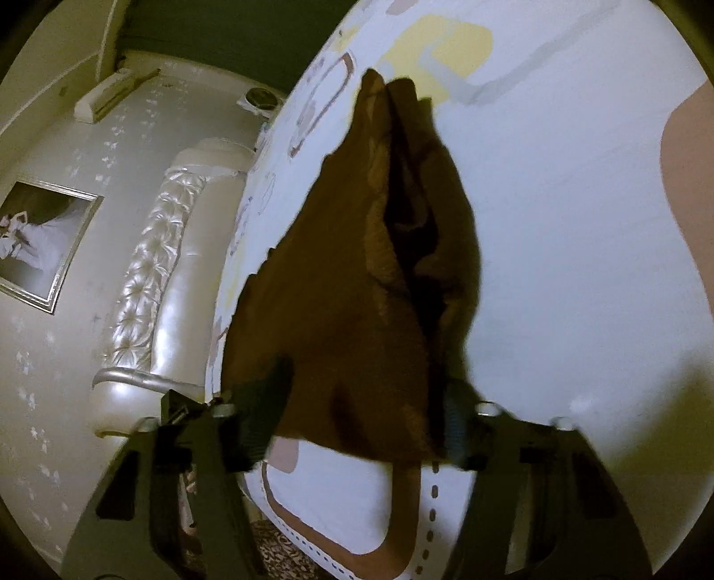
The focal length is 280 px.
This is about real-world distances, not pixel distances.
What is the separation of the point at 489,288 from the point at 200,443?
11.2cm

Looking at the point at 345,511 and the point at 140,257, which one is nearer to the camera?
the point at 345,511

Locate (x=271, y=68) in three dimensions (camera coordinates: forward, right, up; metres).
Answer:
(1.932, -0.821, 2.131)

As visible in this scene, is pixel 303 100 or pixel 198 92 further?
pixel 198 92

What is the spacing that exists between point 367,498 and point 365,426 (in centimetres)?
4.7

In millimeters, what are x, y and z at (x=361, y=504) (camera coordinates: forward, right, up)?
(119, 3, -121)

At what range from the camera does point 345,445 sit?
128mm

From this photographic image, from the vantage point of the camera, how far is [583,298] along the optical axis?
6.4 cm

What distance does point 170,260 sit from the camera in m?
1.09

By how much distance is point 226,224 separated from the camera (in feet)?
4.17

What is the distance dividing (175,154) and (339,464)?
224.6 centimetres

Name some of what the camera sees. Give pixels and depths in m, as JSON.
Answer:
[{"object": "bedsheet", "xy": [580, 268], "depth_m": 0.066}]

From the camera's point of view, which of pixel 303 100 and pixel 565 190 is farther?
pixel 303 100

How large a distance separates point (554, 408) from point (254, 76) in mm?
3083

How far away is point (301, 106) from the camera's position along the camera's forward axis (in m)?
0.64

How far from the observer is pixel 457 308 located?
106 mm

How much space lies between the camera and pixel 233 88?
2.06 metres

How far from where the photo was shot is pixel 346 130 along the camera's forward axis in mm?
280
